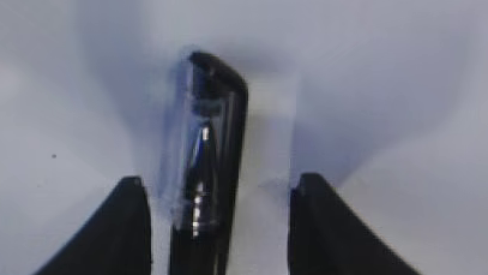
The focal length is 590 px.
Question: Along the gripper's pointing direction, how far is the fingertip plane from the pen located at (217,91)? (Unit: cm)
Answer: 0.8 centimeters

